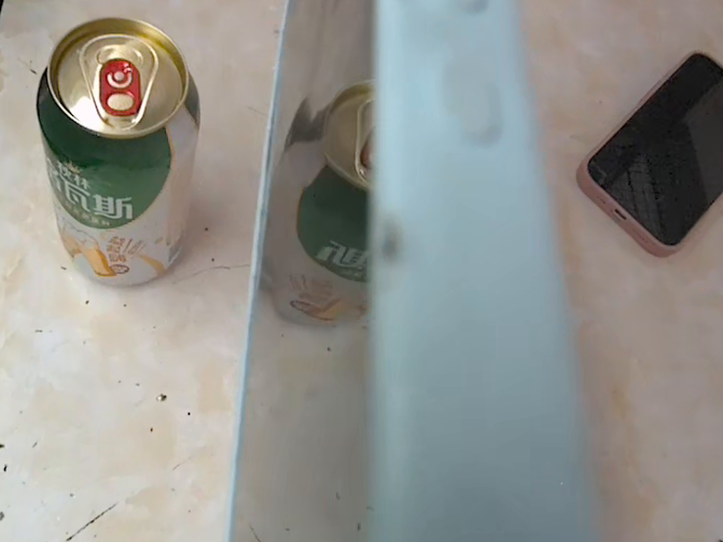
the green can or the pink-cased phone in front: green can
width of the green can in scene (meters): 0.062
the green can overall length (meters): 0.115
